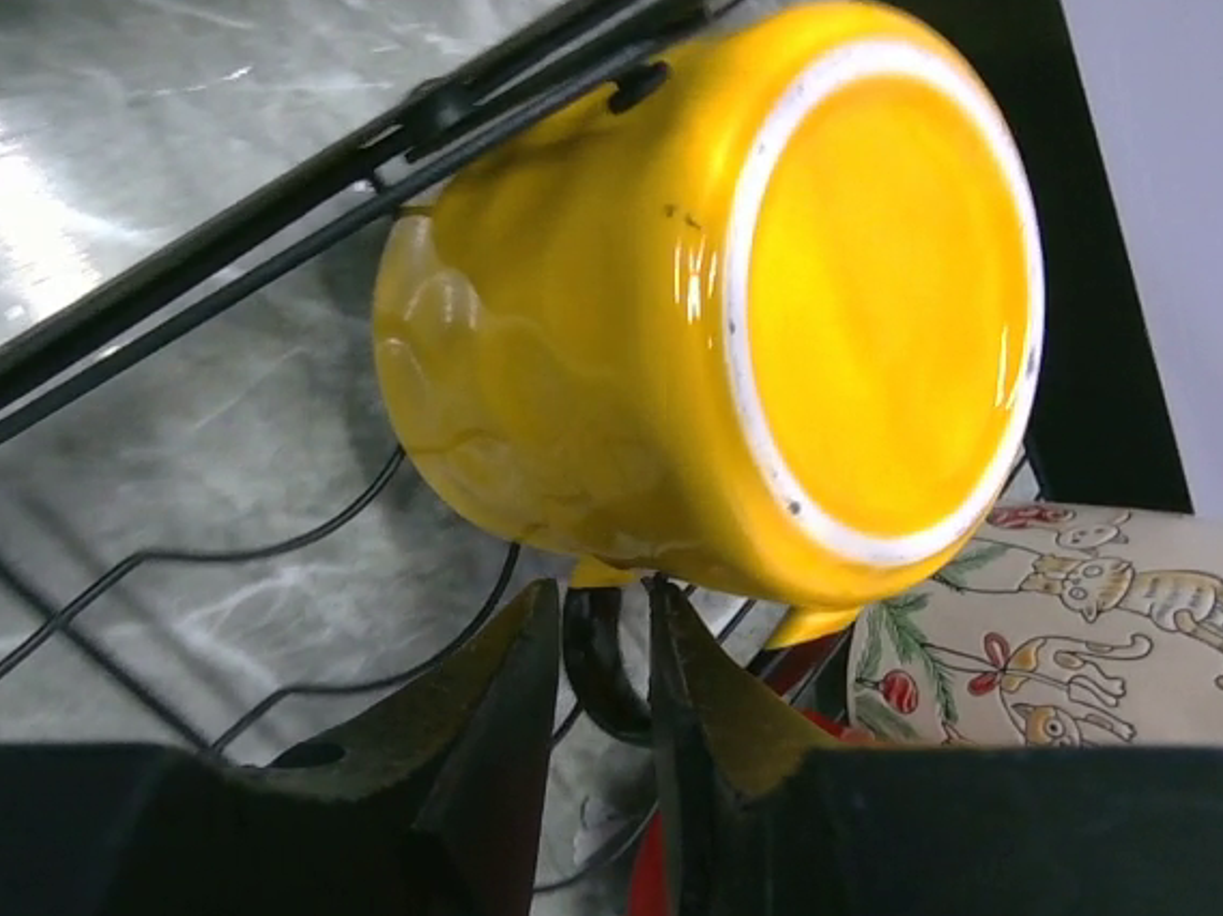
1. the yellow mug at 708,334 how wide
It measures about 10.3 centimeters.
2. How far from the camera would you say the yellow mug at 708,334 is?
Looks like 9.4 centimeters.
